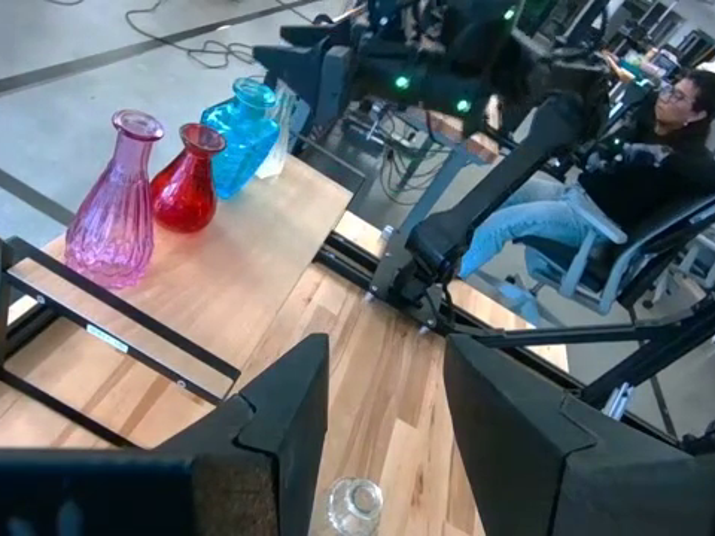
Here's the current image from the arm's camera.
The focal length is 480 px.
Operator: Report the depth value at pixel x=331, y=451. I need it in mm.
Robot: Measured from the camera, pixel x=331, y=451 is 569 mm away.
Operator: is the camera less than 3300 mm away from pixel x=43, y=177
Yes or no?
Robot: yes
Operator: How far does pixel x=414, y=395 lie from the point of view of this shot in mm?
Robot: From the look of it, pixel x=414, y=395 is 695 mm from the camera.
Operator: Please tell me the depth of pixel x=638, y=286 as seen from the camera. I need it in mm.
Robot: Along the camera's viewing axis, pixel x=638, y=286 is 1998 mm out.
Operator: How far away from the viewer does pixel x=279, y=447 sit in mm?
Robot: In this image, the depth of pixel x=279, y=447 is roughly 60 mm.
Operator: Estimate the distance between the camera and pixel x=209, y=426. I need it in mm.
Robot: Pixel x=209, y=426 appears at a camera distance of 64 mm.
